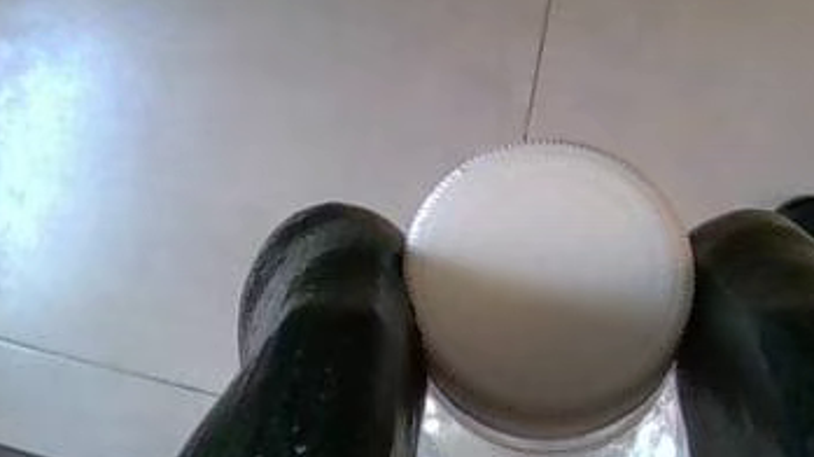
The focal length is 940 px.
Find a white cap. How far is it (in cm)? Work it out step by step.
Position in the image: (549, 255)
Edge pixels: (518, 145), (590, 433)
Span in the image = √((590 - 518)² + (433 - 145)²) = 297 px
Real span ≈ 2.8 cm
Distance = focal length · real span / span in the image = 940 · 2.8 / 297 = 8.9 cm
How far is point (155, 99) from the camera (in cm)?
71.3
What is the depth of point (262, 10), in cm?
68.3
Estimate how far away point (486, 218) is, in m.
0.088
